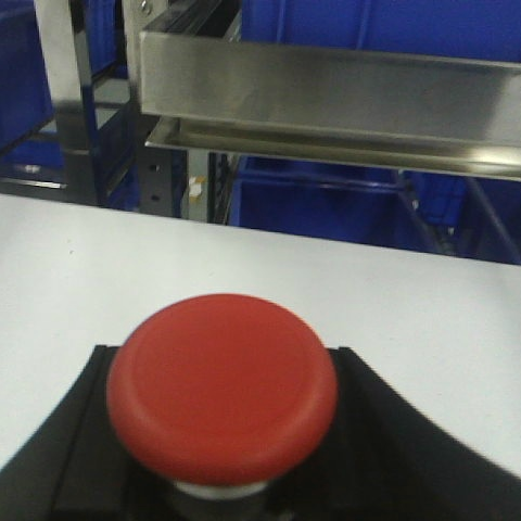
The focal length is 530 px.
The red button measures 4 centimeters across.
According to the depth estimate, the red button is 9 centimeters from the camera.
